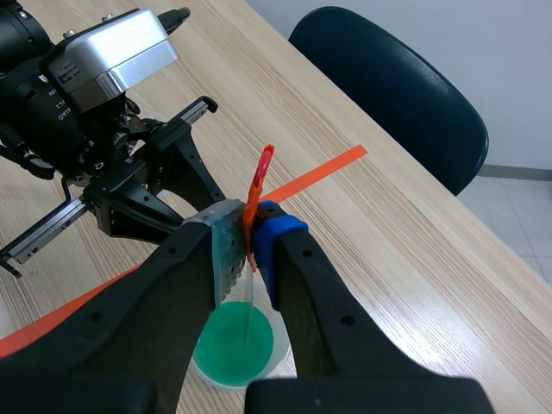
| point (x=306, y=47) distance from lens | 65.0 centimeters. |
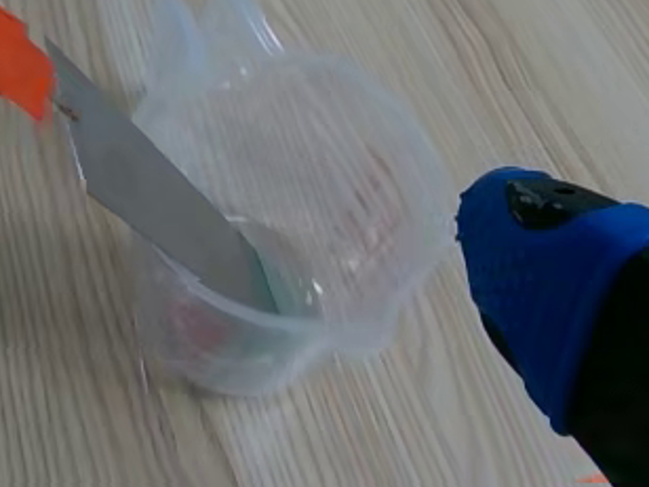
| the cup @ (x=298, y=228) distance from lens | 32.2 centimeters. |
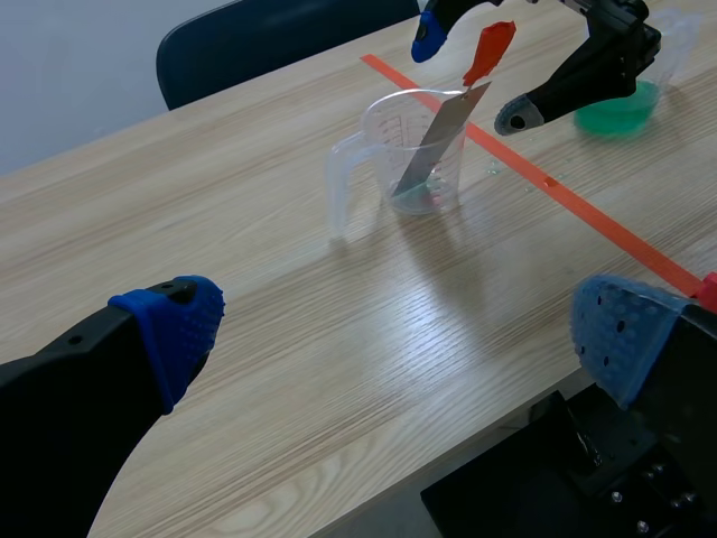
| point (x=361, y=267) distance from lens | 38.7 centimeters. |
